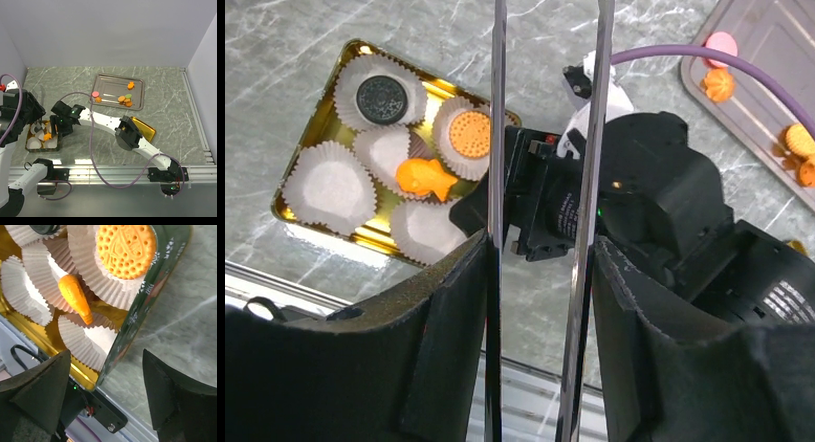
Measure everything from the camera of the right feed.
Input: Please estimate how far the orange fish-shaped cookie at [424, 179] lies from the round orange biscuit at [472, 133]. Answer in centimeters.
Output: Estimated: 7 cm.
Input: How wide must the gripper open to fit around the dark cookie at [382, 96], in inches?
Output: 2 in, roughly.
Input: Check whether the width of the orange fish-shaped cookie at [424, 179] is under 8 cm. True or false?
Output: true
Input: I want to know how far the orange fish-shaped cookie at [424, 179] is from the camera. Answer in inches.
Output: It's roughly 15 in from the lens.
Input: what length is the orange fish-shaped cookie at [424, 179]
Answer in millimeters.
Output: 58 mm.
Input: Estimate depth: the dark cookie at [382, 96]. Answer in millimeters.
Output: 392 mm or so.
